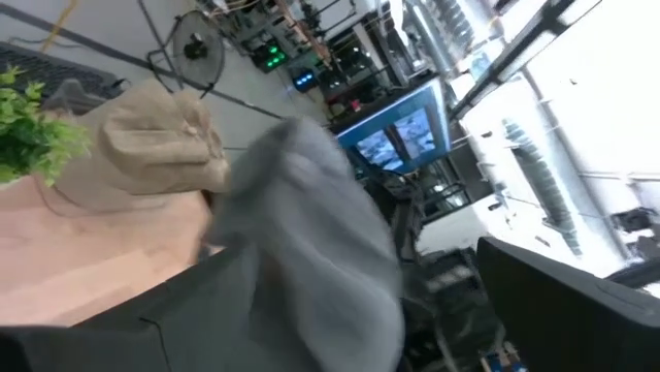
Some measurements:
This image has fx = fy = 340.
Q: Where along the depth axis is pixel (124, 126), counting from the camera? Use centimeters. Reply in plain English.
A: Relative to the camera, pixel (124, 126) sits at a depth of 47.9 cm.
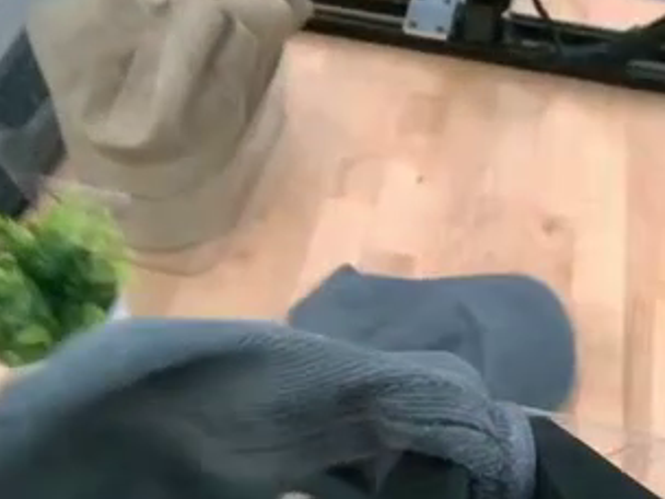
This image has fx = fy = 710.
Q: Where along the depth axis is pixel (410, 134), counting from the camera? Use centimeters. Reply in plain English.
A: Relative to the camera, pixel (410, 134) sits at a depth of 73.3 cm.
